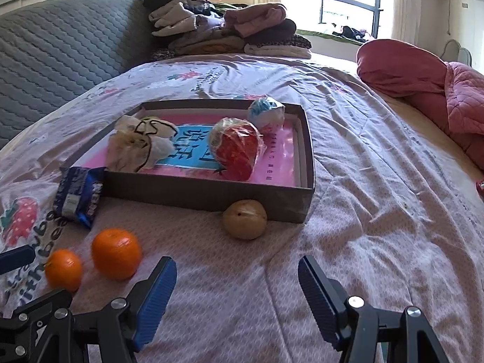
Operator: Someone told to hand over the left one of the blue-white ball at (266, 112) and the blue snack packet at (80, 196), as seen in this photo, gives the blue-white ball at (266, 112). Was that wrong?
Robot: yes
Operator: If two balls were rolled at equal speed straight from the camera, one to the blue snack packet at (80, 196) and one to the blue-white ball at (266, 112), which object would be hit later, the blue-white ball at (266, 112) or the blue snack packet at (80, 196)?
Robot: the blue-white ball
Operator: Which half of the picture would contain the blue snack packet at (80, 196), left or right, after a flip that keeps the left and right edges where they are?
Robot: left
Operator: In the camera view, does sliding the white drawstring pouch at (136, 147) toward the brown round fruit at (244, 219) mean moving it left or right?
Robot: right
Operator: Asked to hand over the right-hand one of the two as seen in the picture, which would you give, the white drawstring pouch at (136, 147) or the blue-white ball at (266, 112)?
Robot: the blue-white ball
